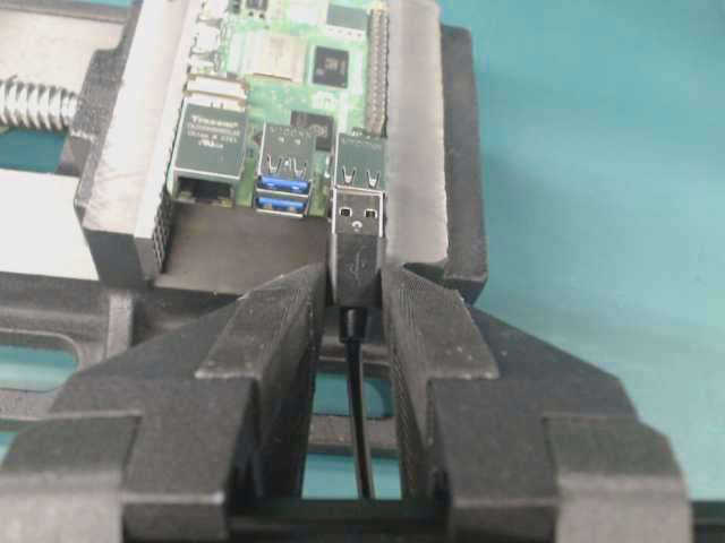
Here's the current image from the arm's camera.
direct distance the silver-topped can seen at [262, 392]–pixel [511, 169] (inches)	No silver-topped can in view.
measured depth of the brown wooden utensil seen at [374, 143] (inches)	Not in frame.
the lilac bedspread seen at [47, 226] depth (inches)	Not visible.
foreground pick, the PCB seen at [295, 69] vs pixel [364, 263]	pixel [364, 263]
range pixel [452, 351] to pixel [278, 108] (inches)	4.9
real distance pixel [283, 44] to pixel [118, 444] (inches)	6.5
